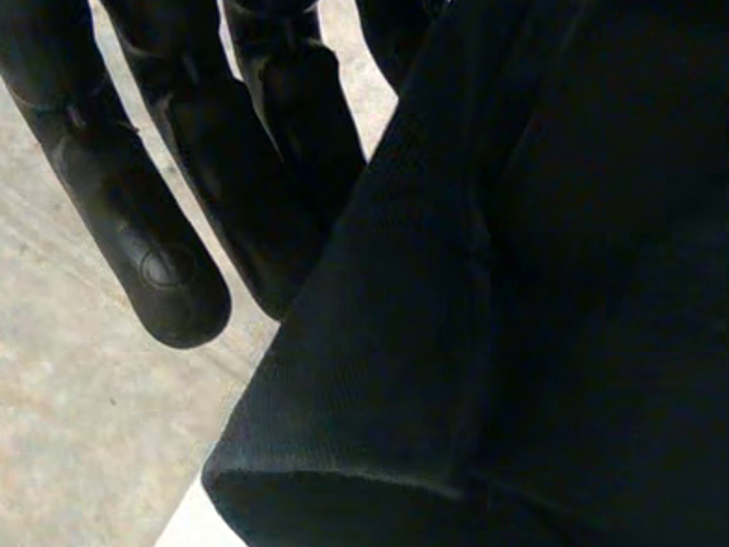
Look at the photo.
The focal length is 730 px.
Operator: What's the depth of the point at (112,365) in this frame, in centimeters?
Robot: 55.2
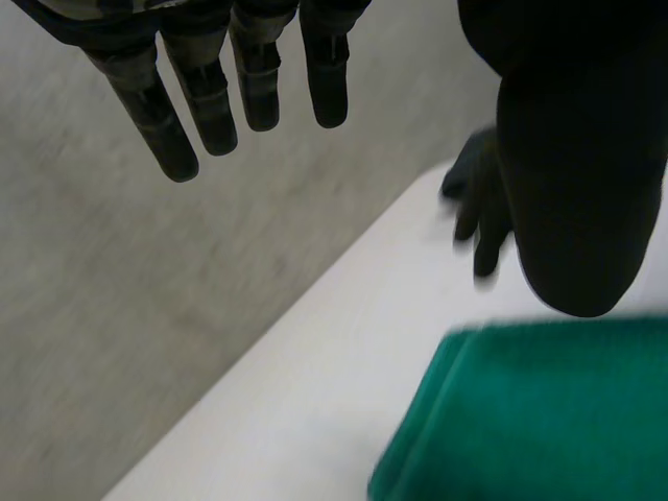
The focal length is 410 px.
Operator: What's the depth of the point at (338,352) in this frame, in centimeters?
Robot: 47.9
